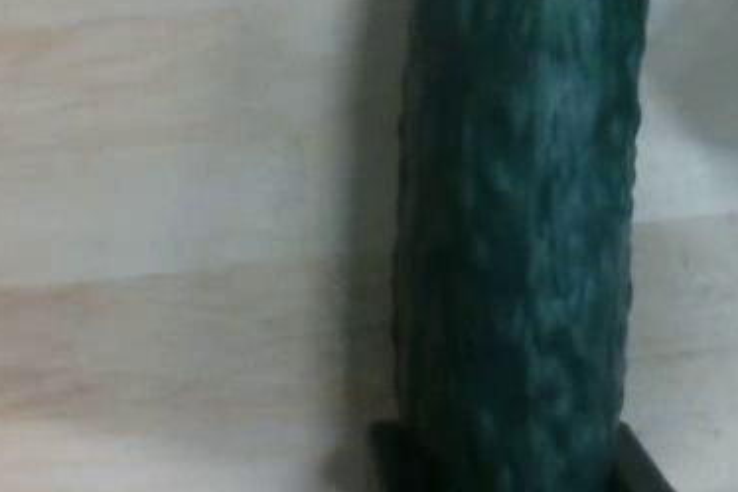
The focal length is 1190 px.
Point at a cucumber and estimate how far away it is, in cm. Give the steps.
Position in the image: (521, 115)
Opposite edges: (399, 220), (629, 236)
Size in the image = sqrt((629 - 399)**2 + (236 - 220)**2) = 231 px
Actual size ~ 3.2 cm
Distance from the camera = focal length * actual size / size in the image = 1190 * 3.2 / 231 = 16.5 cm
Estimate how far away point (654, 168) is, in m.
0.216
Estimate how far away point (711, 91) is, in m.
0.217
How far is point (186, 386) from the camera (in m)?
0.215
